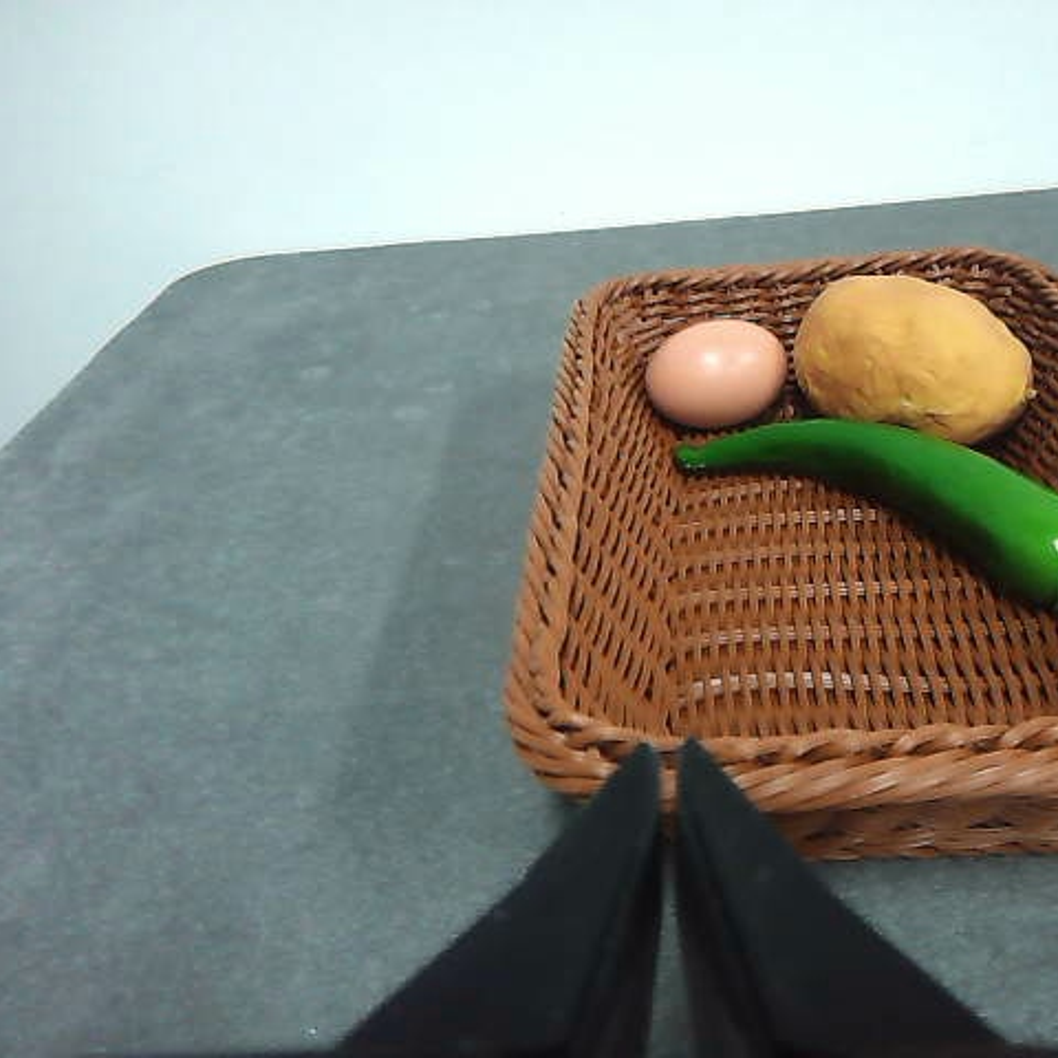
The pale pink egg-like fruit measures 56 mm across.
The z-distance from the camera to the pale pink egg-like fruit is 397 mm.
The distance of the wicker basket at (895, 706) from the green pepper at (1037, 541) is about 65 mm.
